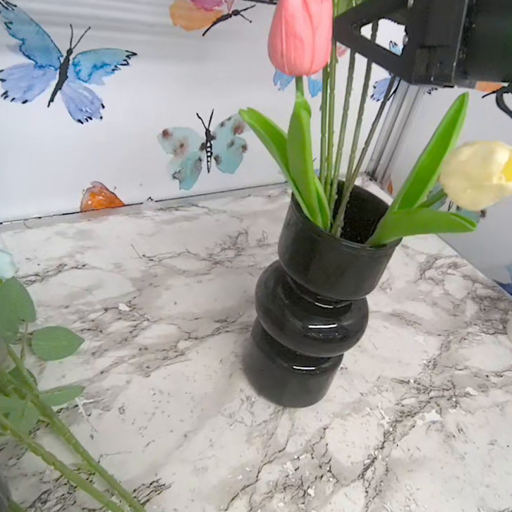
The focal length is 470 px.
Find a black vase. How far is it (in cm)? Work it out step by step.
Position in the image: (314, 285)
Edges: (273, 402), (358, 186)
Span in the image = √((358 − 273)² + (402 − 186)²) = 232 px
Physical span ≈ 19.5 cm
Distance from the camera = focal length × physical span ÷ span in the image = 470 × 19.5 ÷ 232 = 39.5 cm
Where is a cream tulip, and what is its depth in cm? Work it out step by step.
Position in the image: (484, 170)
Edges: (469, 143), (498, 200)
Span in the image = √((498 − 469)² + (200 − 143)²) = 64 px
Physical span ≈ 3.1 cm
Distance from the camera = focal length × physical span ÷ span in the image = 470 × 3.1 ÷ 64 = 22.8 cm
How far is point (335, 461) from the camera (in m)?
0.420
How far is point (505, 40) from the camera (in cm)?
27.4
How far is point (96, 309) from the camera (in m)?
0.470
